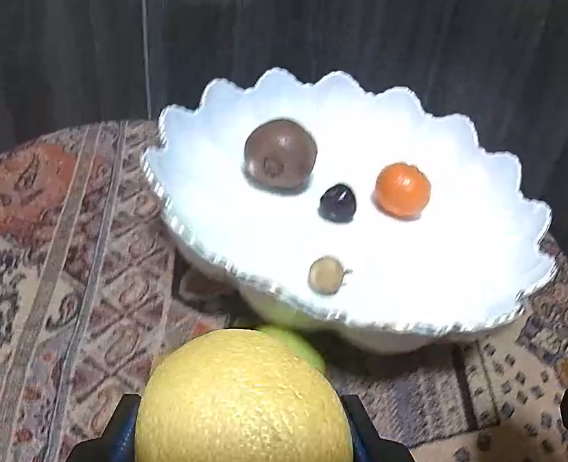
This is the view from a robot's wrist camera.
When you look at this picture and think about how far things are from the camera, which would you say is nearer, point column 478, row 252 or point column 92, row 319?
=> point column 92, row 319
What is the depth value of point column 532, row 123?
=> 46.5 centimeters
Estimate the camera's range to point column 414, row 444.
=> 19.9 centimeters
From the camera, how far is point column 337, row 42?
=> 55.0 centimeters
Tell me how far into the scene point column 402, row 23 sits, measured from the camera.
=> 55.6 centimeters
